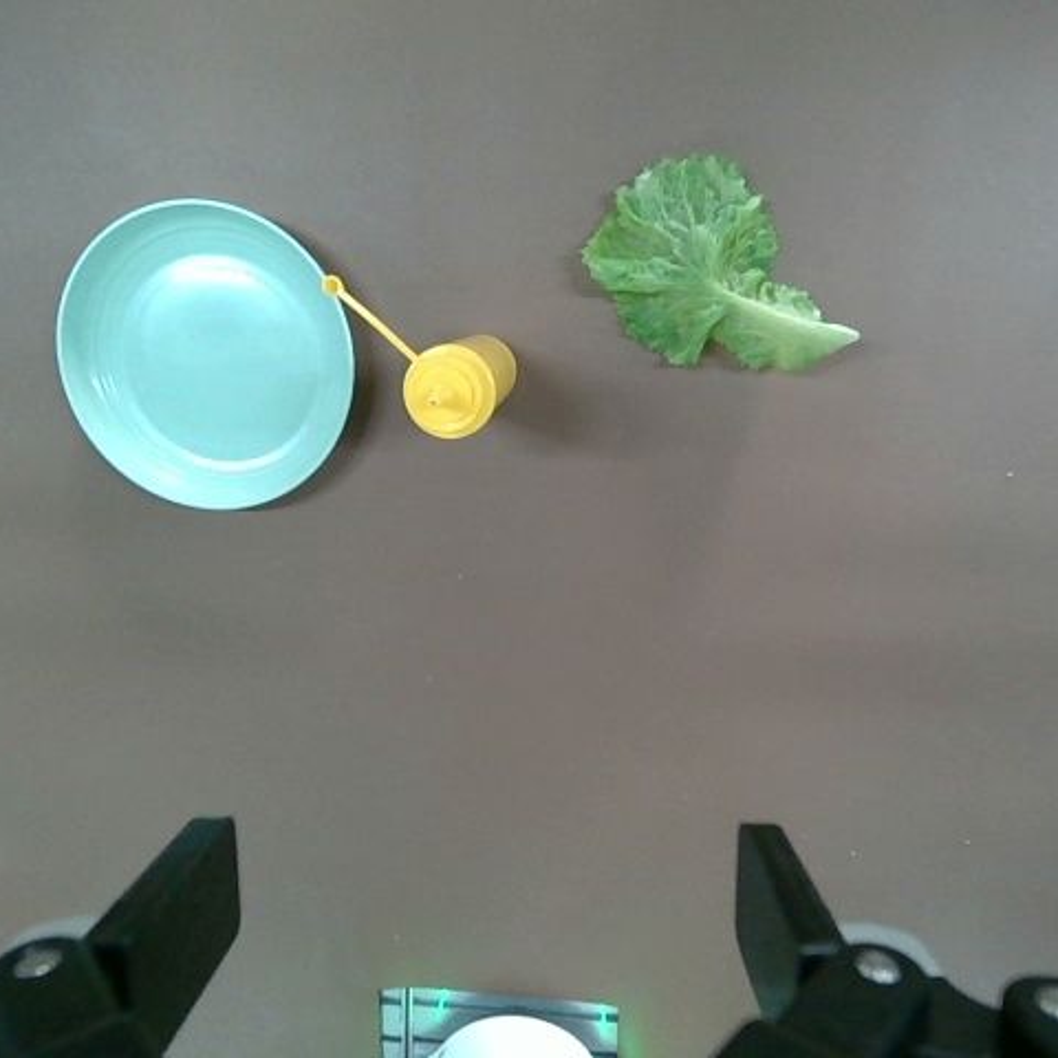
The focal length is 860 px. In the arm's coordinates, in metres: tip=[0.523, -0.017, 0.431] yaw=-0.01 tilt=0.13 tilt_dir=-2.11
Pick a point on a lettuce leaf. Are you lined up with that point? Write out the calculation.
Lettuce leaf: pixel (682, 252)
Going straight down, the gripper lands at: (569, 479)
Offset right in the picture ≈ 0.073 m
Offset up in the picture ≈ 0.146 m
Picture right, in the arm's axes = (cos(yaw), sin(yaw)) = (cos(-0.01), sin(-0.01)) = (1.000, -0.010)
Picture up, in the arm's axes = (-sin(yaw), cos(yaw)) = (0.010, 1.000)
Move = offset right × picture right + offset up × picture up = 0.073 × (1.000, -0.010) + 0.146 × (0.010, 1.000) = (0.074, 0.145) m
New position = tip + move = (0.523, -0.017) + (0.074, 0.145) = (0.597, 0.128) m
Length of the move = √(0.074² + 0.145²) = 0.163 m
Lined up (within 0.02 m)? 0.163 ≥ 0.02, so no
